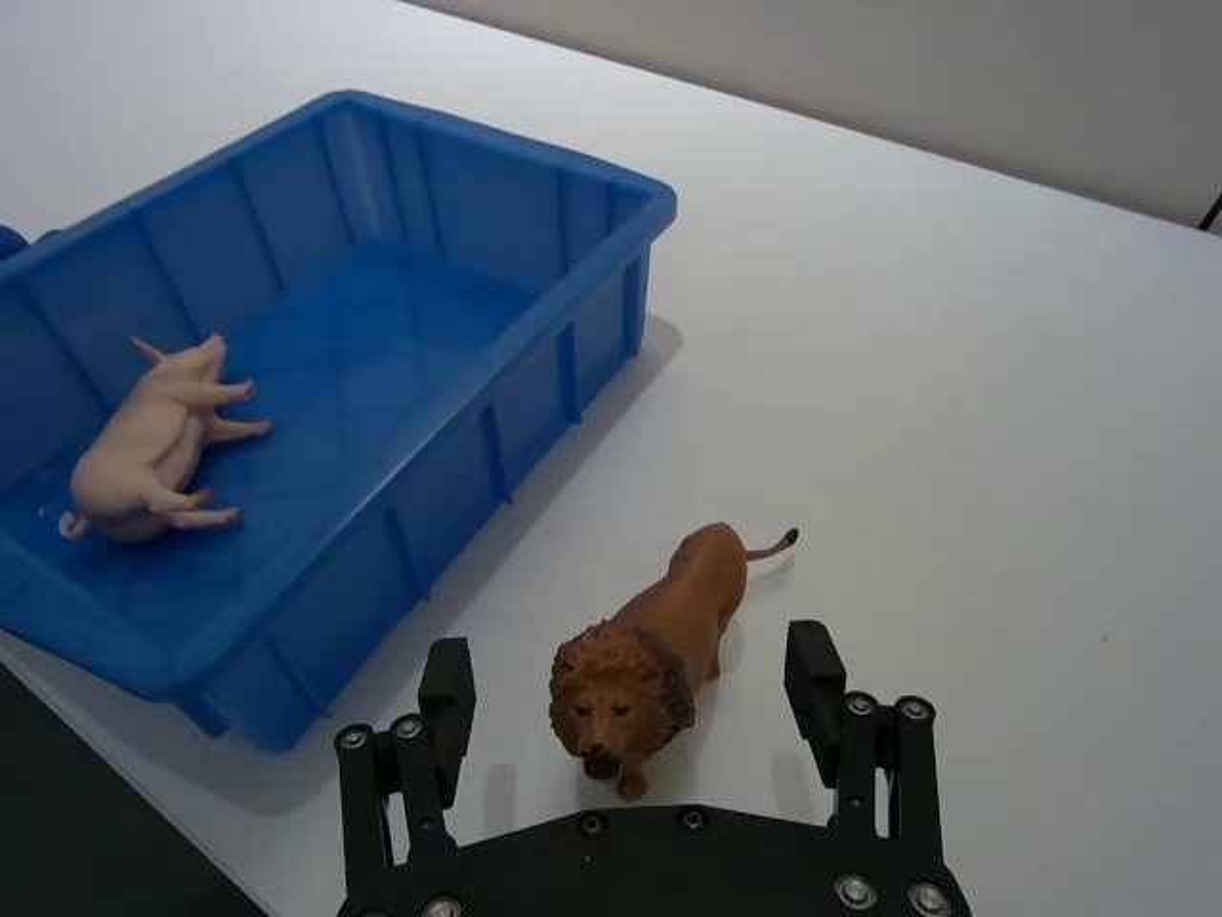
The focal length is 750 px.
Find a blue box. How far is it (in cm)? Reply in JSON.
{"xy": [573, 178], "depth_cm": 30.1}
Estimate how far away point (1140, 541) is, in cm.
27.3
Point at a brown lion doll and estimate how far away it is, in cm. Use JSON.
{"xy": [652, 637], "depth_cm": 17.2}
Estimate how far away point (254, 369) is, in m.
0.318
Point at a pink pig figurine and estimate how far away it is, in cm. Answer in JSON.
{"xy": [161, 436], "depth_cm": 25.7}
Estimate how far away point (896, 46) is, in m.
0.443
